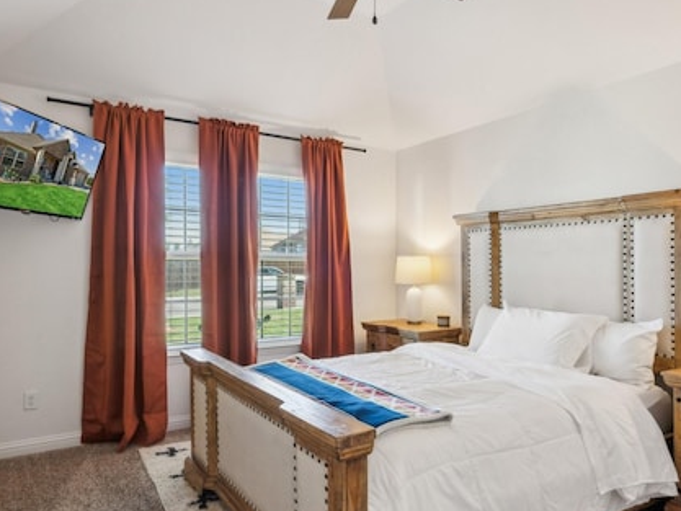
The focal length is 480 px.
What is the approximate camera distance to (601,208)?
10.8 ft

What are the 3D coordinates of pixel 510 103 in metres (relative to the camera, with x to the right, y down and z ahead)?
(1.36, -1.21, 3.96)

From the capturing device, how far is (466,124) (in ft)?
14.5

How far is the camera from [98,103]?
3.63m

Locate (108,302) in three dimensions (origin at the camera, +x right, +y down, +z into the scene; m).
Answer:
(-1.71, 0.35, 3.54)

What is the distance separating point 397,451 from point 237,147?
3.11m

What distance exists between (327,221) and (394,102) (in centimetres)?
126

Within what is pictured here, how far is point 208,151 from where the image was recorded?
403 centimetres

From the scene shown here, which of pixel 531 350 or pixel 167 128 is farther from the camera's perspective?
pixel 167 128

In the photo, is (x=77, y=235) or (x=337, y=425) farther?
(x=77, y=235)

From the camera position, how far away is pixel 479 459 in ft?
6.19

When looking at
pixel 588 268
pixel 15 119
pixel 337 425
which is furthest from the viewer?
pixel 588 268

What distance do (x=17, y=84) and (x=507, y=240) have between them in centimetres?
383

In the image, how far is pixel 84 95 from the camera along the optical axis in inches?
144

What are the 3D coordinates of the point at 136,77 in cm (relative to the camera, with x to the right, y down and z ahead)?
(-152, -132, 365)

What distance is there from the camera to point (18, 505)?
2632 mm

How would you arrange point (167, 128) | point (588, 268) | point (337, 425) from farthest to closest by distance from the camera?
point (167, 128)
point (588, 268)
point (337, 425)

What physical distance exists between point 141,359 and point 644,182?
373 cm

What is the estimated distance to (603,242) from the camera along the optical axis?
3295 millimetres

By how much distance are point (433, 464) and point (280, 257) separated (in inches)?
121

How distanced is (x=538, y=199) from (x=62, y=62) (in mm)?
3605

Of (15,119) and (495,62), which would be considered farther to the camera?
(495,62)

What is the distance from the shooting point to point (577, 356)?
296 cm
